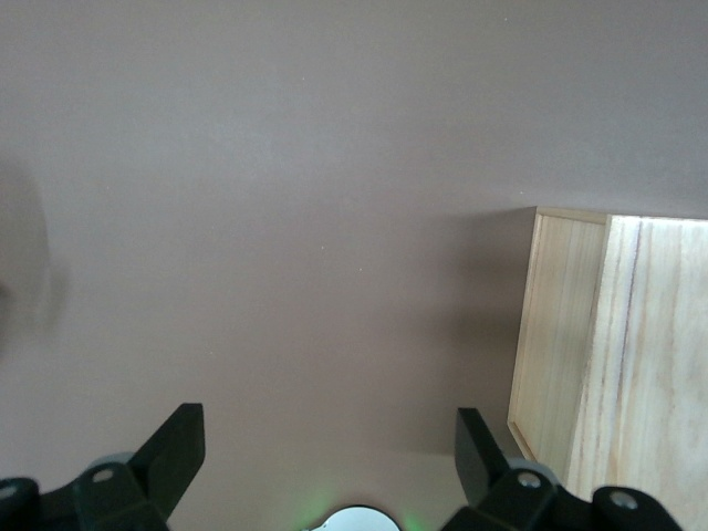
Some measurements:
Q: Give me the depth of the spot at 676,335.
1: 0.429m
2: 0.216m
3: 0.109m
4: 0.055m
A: 1: 0.429m
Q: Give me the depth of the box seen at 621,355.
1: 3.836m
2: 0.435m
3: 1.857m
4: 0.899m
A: 2: 0.435m
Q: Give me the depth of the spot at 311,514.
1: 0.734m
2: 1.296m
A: 1: 0.734m
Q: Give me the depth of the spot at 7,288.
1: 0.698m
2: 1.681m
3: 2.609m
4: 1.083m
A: 1: 0.698m
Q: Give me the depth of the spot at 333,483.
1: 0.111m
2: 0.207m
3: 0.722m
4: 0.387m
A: 3: 0.722m
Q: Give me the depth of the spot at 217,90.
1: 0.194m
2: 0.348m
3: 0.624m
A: 3: 0.624m
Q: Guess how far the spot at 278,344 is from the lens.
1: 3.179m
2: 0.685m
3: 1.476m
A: 2: 0.685m
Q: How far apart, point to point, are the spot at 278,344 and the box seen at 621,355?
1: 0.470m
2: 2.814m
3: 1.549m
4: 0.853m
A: 1: 0.470m
